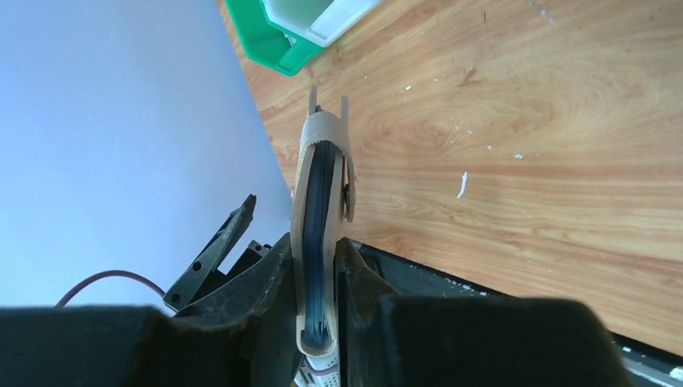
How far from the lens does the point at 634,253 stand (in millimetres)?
230

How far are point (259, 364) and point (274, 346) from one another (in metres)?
0.016

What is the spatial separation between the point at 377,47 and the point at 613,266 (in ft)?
0.890

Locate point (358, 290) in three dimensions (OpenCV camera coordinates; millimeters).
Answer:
(4, 23, 85)

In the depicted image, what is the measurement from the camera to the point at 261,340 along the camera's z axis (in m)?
0.063

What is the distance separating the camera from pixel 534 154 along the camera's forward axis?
263 mm

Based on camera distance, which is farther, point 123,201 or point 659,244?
point 123,201

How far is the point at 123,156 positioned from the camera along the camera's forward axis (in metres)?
0.735

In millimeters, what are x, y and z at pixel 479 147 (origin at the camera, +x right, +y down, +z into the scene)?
(115, -38, 304)

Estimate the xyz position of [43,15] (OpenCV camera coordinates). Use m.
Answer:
(-0.560, -0.334, 0.659)

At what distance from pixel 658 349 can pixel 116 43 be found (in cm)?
91.1

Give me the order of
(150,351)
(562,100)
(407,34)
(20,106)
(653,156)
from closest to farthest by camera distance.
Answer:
(150,351) → (653,156) → (562,100) → (407,34) → (20,106)

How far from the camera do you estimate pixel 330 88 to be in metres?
0.480

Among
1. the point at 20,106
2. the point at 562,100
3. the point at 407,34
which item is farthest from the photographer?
the point at 20,106

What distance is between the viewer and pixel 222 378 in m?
0.052

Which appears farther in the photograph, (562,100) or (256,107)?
(256,107)

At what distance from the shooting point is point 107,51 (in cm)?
70.7

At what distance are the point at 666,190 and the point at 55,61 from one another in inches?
35.51

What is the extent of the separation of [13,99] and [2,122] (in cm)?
4.6

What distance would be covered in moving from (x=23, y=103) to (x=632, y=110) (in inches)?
35.11

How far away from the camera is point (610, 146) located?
0.714ft

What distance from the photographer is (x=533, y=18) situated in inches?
8.88

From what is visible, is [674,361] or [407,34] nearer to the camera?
[674,361]
